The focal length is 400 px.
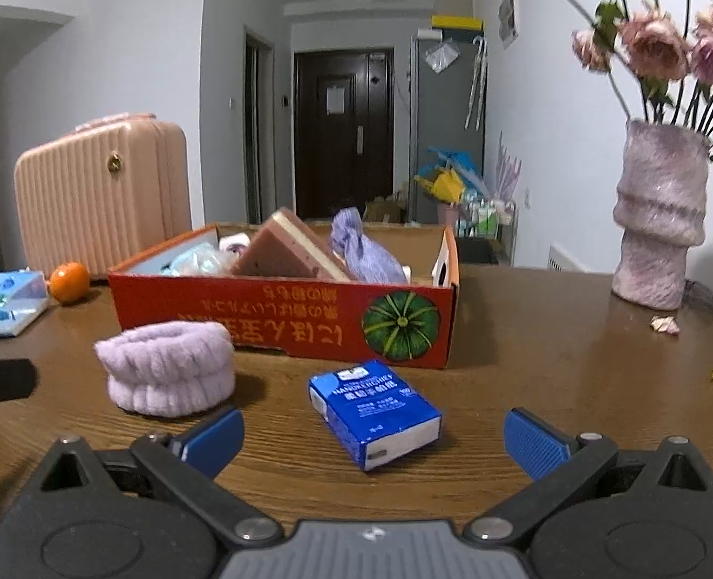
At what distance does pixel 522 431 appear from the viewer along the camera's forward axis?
0.376ft

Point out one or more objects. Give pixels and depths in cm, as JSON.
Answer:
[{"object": "fluffy lilac headband", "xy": [167, 366], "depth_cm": 23.7}, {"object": "small blue tissue pack", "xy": [375, 412], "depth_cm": 21.7}, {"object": "red cardboard box", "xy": [289, 318], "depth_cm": 31.3}]

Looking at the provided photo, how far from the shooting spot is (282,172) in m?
4.274

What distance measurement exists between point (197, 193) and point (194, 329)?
2697mm

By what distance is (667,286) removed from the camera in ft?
1.313

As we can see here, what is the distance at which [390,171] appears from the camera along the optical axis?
4640 millimetres

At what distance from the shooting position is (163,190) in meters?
0.518

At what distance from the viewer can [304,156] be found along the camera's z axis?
465.8 centimetres

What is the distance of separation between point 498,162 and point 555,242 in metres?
1.137

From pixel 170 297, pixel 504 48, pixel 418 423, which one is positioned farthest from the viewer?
pixel 504 48

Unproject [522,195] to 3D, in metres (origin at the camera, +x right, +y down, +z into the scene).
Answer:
(0.792, -0.462, 1.783)

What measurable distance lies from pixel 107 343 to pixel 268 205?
385.4 cm

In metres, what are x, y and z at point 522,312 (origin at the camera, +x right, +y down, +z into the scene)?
(0.180, 0.023, 0.411)

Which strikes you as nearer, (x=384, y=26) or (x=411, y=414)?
(x=411, y=414)

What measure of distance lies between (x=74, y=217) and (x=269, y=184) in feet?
11.720

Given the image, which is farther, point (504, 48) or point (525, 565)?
point (504, 48)

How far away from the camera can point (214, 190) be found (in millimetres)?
2821

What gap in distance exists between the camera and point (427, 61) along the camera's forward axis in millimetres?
2570
